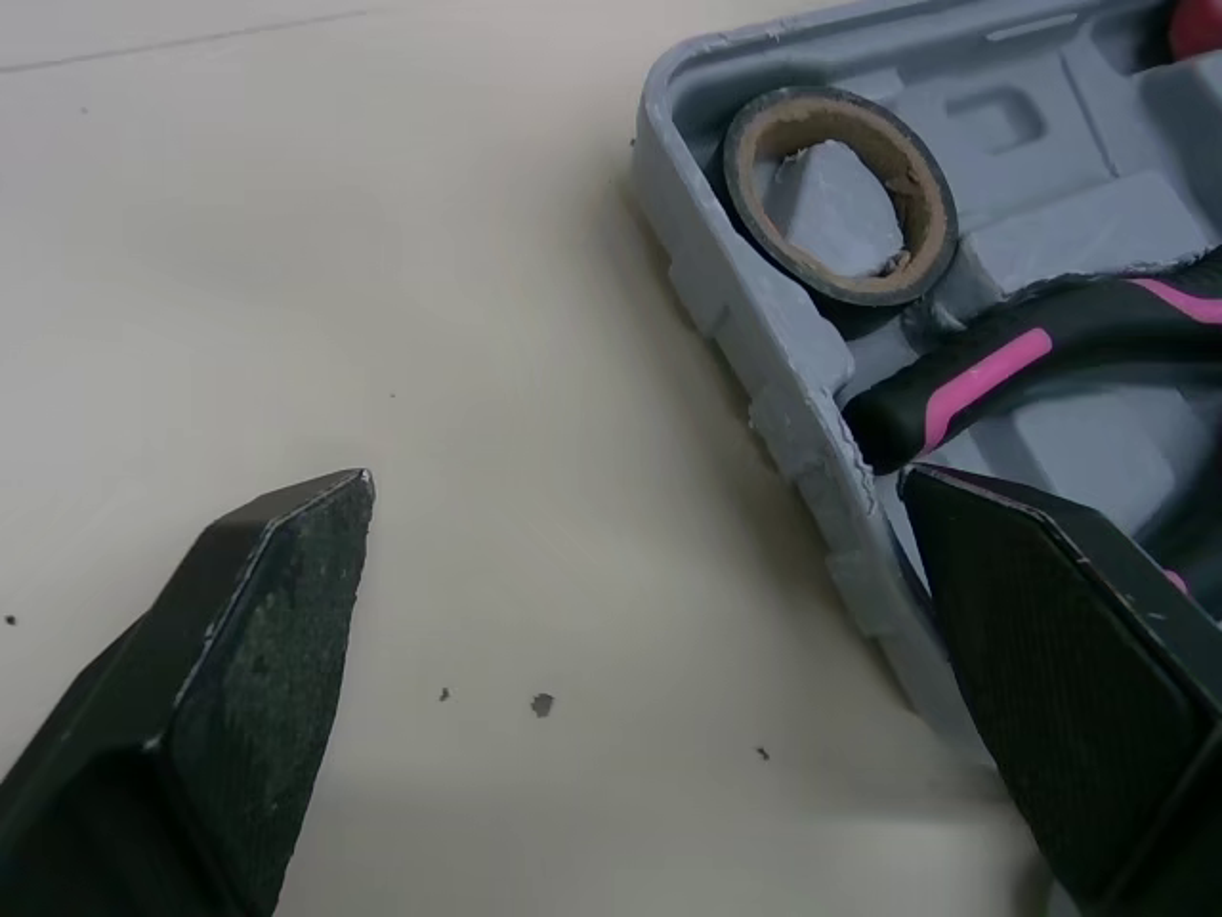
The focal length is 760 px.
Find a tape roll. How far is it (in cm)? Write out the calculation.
Location: (837, 195)
Edges: (739, 115), (943, 272)
Span in pixels = √((943 - 739)² + (272 - 115)²) = 257 px
Actual span ≈ 4.0 cm
Depth = focal length × actual span / span in pixels = 760 × 4.0 / 257 = 11.8 cm
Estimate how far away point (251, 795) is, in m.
0.064
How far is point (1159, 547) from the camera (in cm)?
11.4
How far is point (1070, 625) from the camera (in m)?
0.065
